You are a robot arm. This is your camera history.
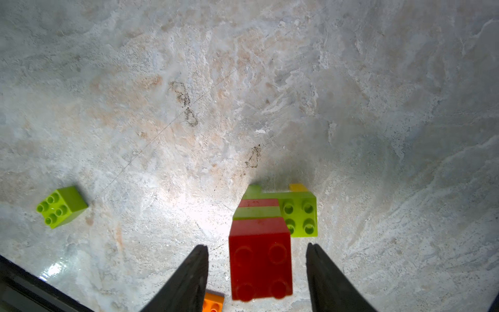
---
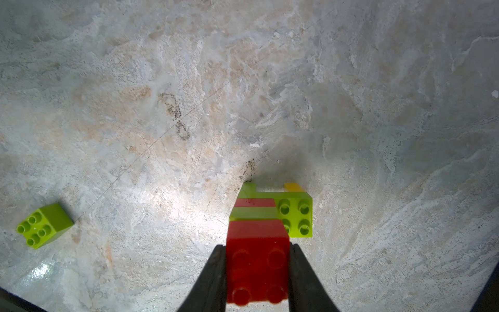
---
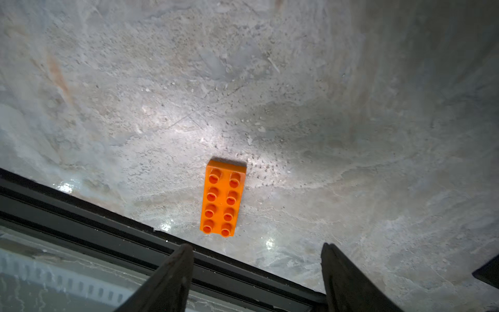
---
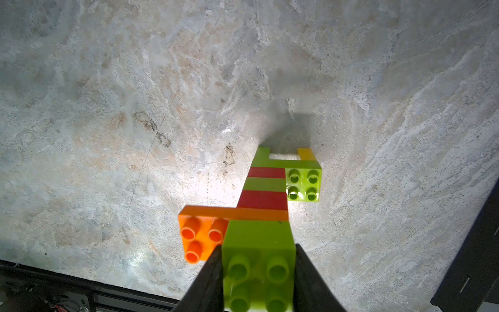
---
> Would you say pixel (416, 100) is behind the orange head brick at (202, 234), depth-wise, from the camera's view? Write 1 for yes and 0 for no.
1
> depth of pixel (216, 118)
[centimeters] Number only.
21.1
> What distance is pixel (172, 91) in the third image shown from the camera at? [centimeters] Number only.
12.4
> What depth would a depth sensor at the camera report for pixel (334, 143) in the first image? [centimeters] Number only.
20.1
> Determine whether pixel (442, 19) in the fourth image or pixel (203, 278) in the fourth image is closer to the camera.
pixel (203, 278) in the fourth image
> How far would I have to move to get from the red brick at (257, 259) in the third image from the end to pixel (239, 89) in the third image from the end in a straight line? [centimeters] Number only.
15.6
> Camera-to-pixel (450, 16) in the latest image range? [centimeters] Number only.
16.7
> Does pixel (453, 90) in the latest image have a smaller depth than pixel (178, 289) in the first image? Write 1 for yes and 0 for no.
0
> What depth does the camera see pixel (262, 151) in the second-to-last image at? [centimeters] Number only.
14.3
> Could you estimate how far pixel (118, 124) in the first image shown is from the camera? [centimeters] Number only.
21.1
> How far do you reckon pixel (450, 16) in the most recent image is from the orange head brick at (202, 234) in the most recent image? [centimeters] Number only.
28.1
